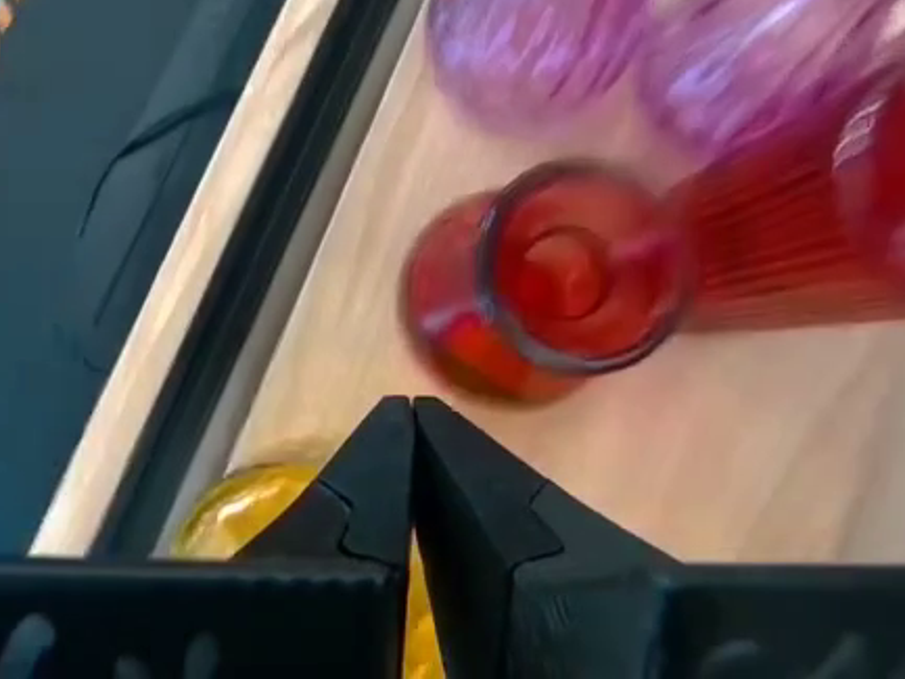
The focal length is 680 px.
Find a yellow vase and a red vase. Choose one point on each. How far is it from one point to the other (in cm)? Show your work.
Yellow vase: pixel (251, 498), depth ≈ 15.0 cm
Red vase: pixel (548, 272), depth ≈ 13.6 cm
Offset in the image plane ≈ 7.9 cm
Depth offset = 15.0 − 13.6 = 1.4 cm
Distance = √(offset in the image plane² + depth offset²) = √(7.9² + 1.4²) = 8.0 cm
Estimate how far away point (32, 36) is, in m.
1.172
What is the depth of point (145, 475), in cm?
25.8
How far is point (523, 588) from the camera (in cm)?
5.7
